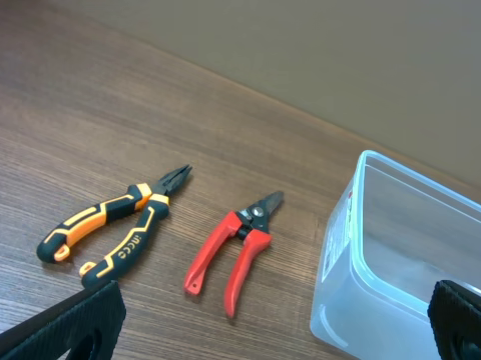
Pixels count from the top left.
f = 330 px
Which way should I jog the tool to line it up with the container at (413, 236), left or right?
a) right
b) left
a) right

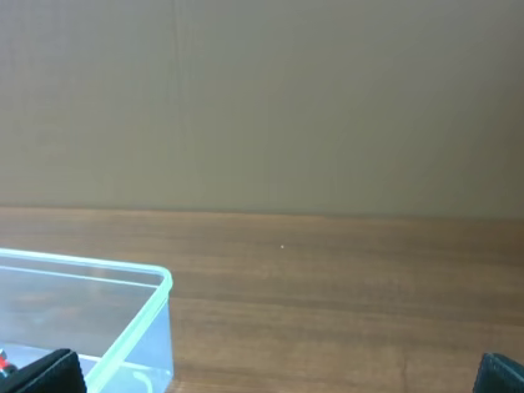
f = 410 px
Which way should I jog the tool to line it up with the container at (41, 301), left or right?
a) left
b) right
a) left

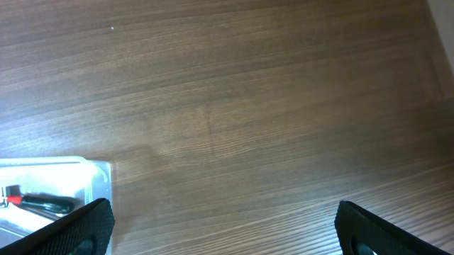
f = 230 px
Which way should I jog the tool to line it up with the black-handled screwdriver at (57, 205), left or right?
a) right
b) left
b) left

